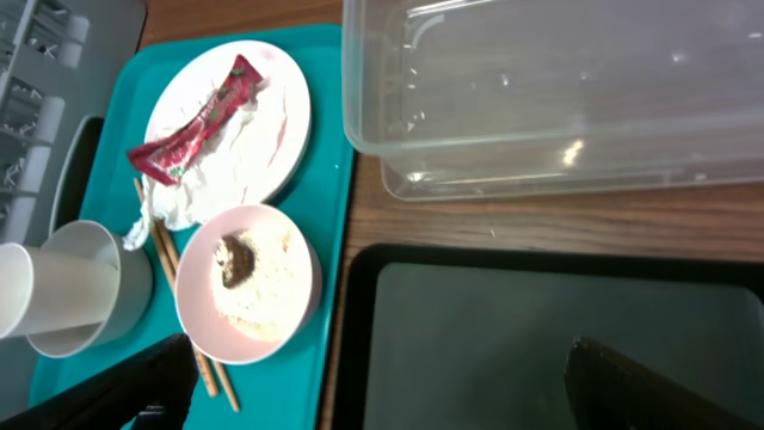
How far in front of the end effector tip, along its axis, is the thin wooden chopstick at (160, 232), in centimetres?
26.1
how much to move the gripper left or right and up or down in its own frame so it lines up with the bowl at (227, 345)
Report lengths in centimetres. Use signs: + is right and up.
-11.8, -14.5
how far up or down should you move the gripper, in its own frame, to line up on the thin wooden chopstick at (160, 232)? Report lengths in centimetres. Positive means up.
-10.2
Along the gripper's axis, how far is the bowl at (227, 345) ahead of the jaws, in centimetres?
15.6
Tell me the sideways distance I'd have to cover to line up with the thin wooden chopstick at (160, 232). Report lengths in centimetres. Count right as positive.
-21.5
